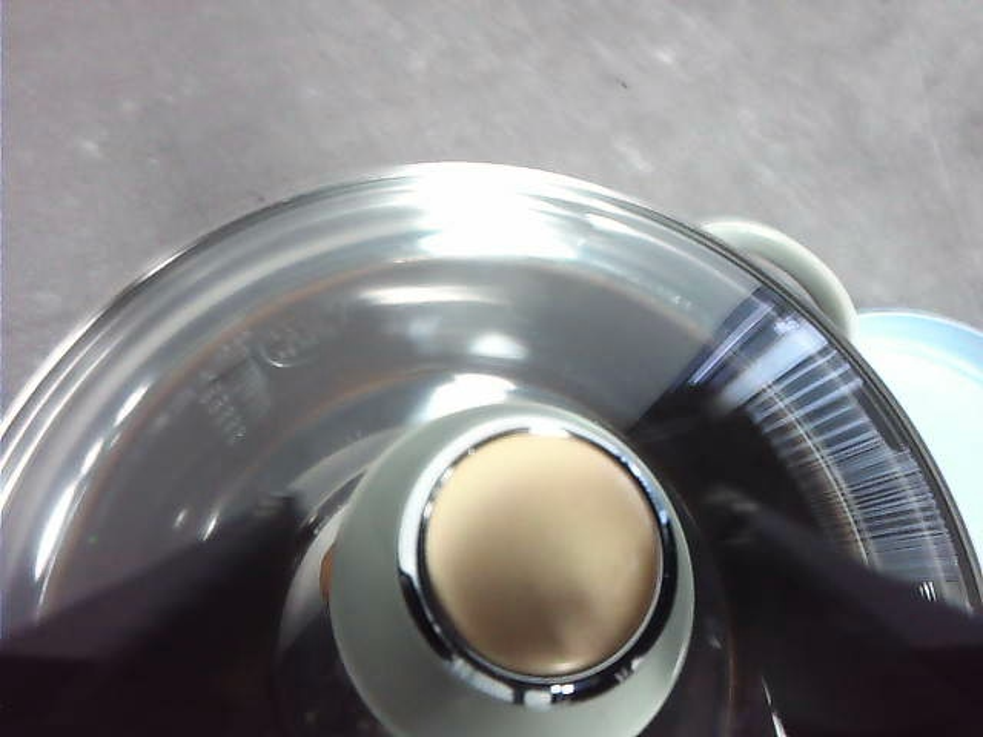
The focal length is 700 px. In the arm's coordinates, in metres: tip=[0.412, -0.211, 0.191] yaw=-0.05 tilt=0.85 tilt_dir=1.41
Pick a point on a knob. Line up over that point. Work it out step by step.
Knob: at (538, 571)
Where the gripper would land: (502, 510)
Gap right in the picture ≈ 0.004 m
Gap up in the picture ≈ -0.015 m
Picture right, in the arm's axes = (cos(yaw), sin(yaw)) = (cos(-0.05), sin(-0.05)) = (0.999, -0.050)
Picture up, in the arm's axes = (-sin(yaw), cos(yaw)) = (0.050, 0.999)
Move = gap right × picture right + gap up × picture up = 0.004 × (0.999, -0.050) + (-0.015) × (0.050, 0.999) = (0.003, -0.015) m
Goal = tip + move = (0.412, -0.211) + (0.003, -0.015) = (0.415, -0.226) m
Distance to move = √(0.003² + (-0.015)²) = 0.015 m
Lined up to begin with (within 0.02 m)? 0.015 < 0.02, so yes
